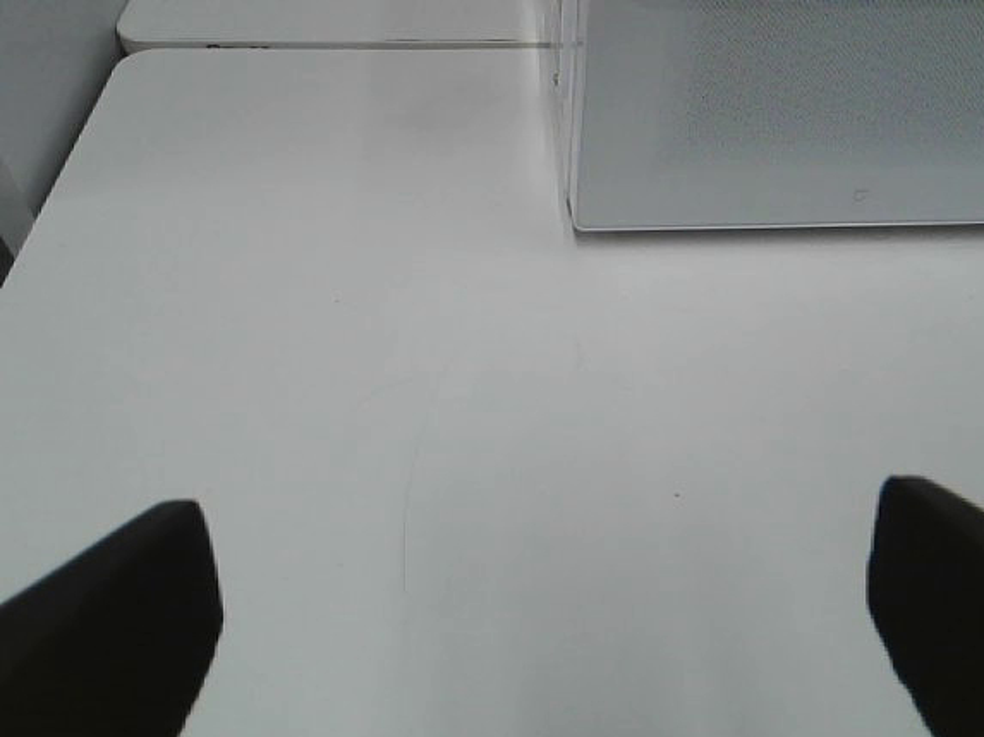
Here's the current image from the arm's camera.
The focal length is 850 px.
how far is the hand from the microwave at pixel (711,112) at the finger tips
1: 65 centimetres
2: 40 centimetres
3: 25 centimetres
2

